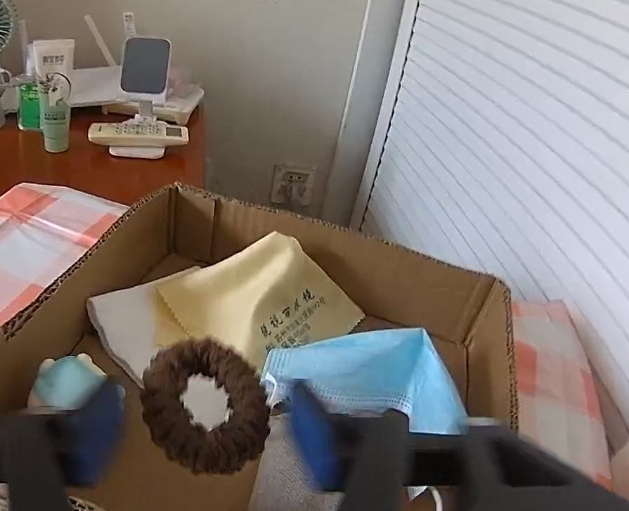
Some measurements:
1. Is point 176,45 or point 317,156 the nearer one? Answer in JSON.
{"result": "point 176,45"}
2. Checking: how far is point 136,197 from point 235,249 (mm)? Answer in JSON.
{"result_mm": 255}
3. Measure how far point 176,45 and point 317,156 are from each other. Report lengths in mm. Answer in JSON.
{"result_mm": 352}
